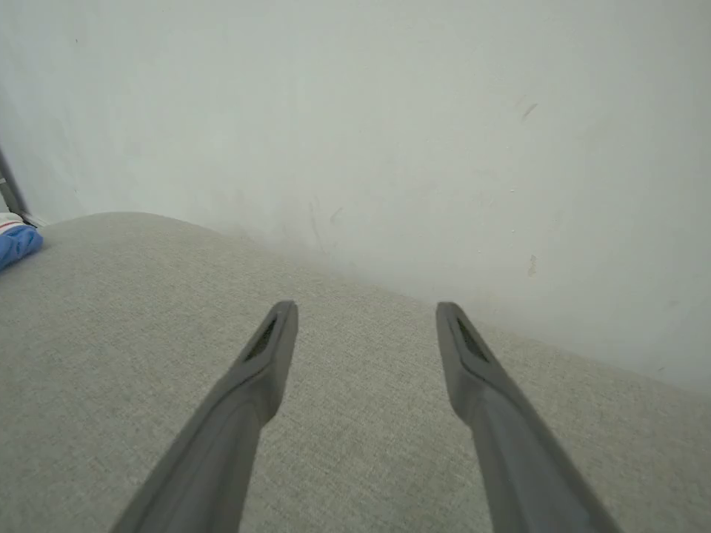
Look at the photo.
| depth reading for the point at <576, 394> | 18 centimetres |
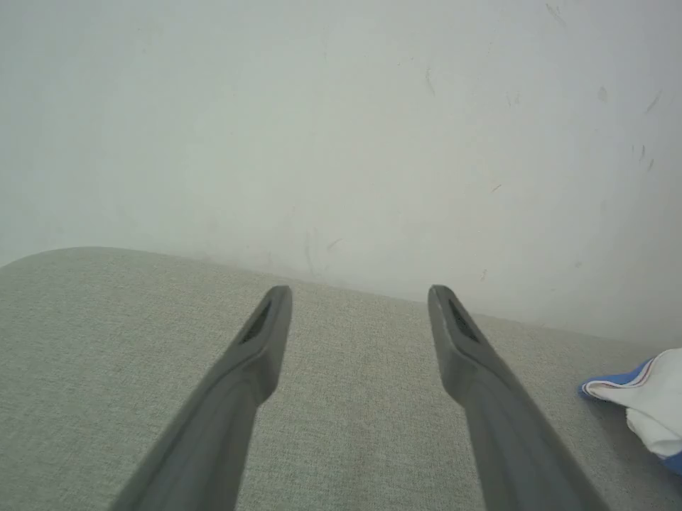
| depth reading for the point at <215, 387> | 7 centimetres |
